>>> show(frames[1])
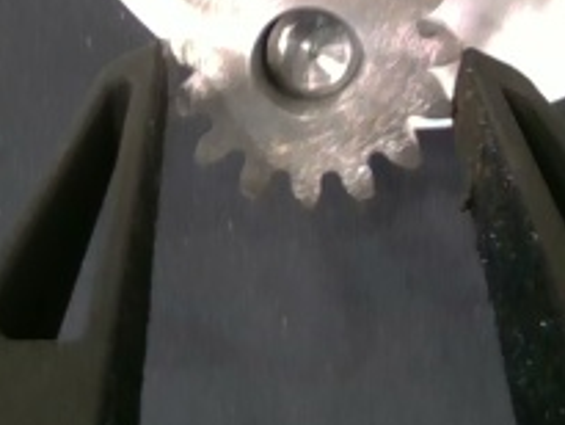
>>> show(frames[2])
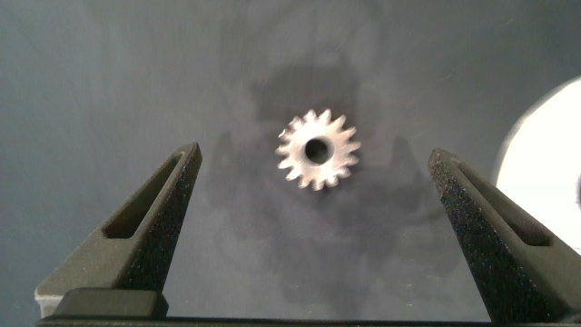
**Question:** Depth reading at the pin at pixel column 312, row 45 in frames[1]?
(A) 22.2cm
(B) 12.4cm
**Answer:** (B)

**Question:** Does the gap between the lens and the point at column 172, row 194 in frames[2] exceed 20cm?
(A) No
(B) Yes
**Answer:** (A)

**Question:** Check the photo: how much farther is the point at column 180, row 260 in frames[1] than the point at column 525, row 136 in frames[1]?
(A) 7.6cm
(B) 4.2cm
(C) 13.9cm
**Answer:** (A)

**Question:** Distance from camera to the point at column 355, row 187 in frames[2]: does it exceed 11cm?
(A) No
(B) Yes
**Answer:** (B)

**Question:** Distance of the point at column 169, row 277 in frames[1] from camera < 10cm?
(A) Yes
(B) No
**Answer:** (B)

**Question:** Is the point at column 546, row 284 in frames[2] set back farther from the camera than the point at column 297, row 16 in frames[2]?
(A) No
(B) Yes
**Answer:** (A)

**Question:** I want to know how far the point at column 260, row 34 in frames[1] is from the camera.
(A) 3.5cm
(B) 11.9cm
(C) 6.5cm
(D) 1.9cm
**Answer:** (B)

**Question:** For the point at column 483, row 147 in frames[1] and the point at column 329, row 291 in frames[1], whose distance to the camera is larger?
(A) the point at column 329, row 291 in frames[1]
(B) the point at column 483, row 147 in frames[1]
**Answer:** (A)

